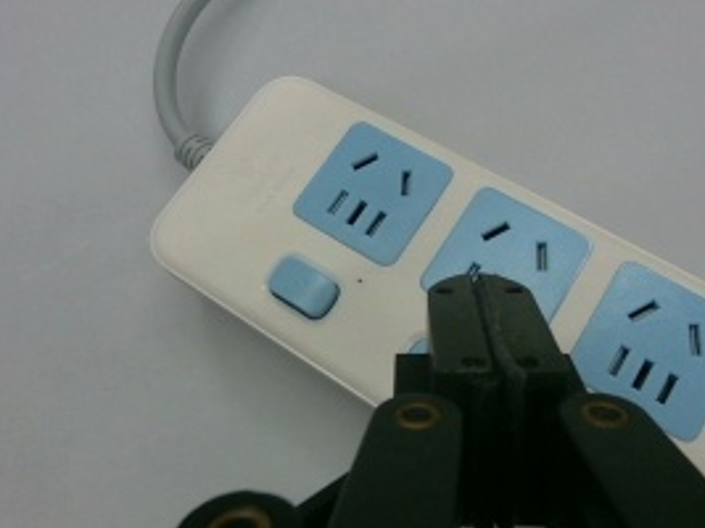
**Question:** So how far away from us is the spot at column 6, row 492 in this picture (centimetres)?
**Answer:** 18.2 cm

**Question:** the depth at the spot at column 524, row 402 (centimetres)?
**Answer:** 7.6 cm

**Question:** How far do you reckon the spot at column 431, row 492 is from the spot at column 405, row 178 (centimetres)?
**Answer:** 11.2 cm

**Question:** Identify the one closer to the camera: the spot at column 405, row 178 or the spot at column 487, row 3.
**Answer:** The spot at column 405, row 178

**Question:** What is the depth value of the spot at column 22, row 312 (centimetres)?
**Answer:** 20.4 cm

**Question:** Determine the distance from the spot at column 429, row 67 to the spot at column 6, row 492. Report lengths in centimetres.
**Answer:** 19.2 cm

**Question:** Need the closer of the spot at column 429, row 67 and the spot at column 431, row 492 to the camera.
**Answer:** The spot at column 431, row 492

